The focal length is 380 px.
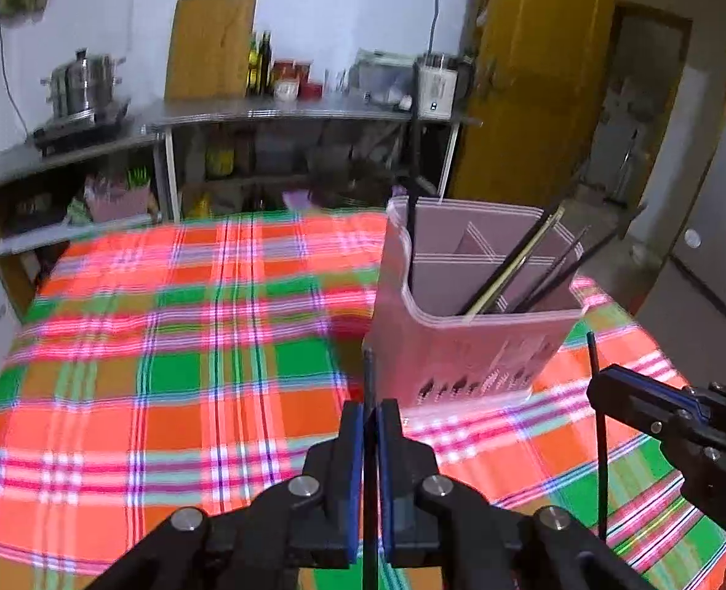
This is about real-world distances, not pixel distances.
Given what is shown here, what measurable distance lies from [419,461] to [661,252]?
3.118 m

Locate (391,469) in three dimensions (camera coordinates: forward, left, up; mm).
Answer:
(82, -7, -41)

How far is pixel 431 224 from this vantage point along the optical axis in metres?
0.279

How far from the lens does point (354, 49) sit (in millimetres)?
1360

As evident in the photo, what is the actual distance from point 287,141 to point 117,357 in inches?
51.80

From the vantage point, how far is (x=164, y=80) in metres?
1.162

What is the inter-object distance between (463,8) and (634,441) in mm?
1868

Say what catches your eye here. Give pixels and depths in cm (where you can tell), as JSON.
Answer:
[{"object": "lidded metal pot", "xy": [81, 87], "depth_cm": 79.9}, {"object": "steel counter", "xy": [281, 109], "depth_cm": 108.8}, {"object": "thin black chopstick", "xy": [370, 382]}]

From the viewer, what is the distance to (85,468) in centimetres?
19.9

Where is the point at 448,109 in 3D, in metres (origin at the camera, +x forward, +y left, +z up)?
(1.231, -0.307, 0.673)

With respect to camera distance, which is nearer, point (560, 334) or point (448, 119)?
point (560, 334)

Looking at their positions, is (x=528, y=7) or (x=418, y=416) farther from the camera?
(x=528, y=7)

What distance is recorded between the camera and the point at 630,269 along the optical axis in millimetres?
2142

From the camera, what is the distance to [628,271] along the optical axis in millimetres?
2106

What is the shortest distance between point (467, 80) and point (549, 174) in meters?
0.836

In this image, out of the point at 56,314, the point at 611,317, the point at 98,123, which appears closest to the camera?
the point at 56,314

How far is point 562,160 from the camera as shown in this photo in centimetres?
172.7

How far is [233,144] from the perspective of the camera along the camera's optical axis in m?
1.332
